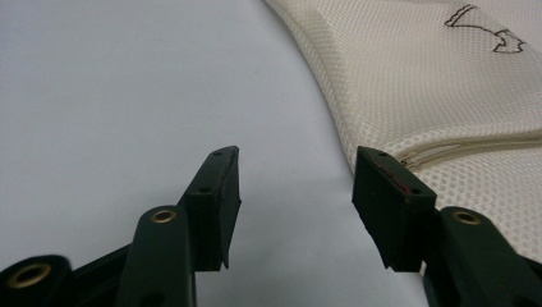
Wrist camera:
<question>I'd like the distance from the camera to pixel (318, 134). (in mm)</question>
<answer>177 millimetres, roughly.</answer>
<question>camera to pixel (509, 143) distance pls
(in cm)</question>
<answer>Somewhere near 18 centimetres.</answer>
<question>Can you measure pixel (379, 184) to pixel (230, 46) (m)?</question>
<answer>Around 0.18 metres, point to point.</answer>
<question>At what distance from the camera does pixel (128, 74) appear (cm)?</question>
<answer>19 centimetres, roughly.</answer>
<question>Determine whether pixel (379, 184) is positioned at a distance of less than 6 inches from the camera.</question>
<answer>Yes</answer>
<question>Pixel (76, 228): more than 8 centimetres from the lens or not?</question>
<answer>Yes</answer>
